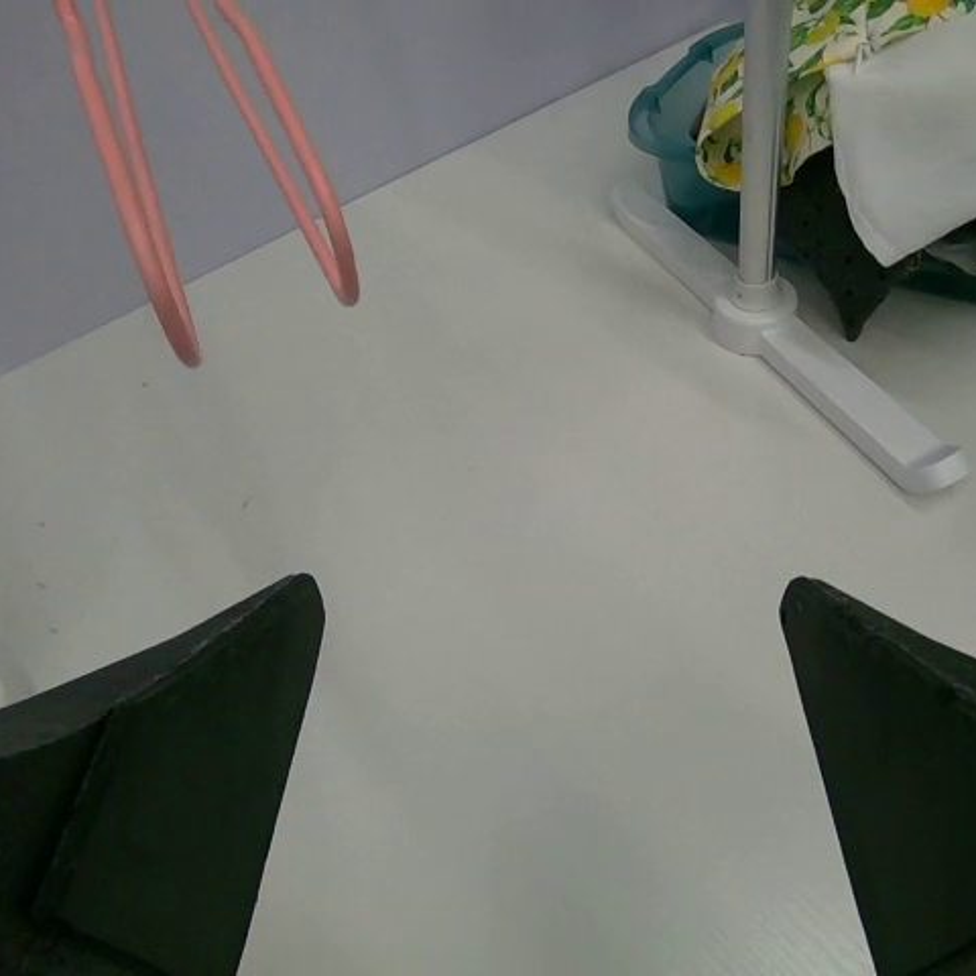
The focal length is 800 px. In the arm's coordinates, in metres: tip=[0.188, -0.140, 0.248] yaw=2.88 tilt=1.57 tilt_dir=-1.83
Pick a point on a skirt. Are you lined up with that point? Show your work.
Skirt: pixel (820, 51)
Spot straight below the gripper: (624, 909)
Offset right in the picture ≈ 0.135 m
Offset up in the picture ≈ 0.401 m
Picture right, in the arm's axes = (cos(yaw), sin(yaw)) = (cos(2.88), sin(2.88)) = (-0.966, 0.259)
Picture up, in the arm's axes = (-sin(yaw), cos(yaw)) = (-0.259, -0.966)
Move = offset right × picture right + offset up × picture up = 0.135 × (-0.966, 0.259) + 0.401 × (-0.259, -0.966) = (-0.234, -0.352) m
Target = tip + move = (0.188, -0.140) + (-0.234, -0.352) = (-0.046, -0.492) m
Distance to move = √((-0.234)² + (-0.352)²) = 0.423 m
Lined up (within 0.02 m)? 0.423 ≥ 0.02, so no
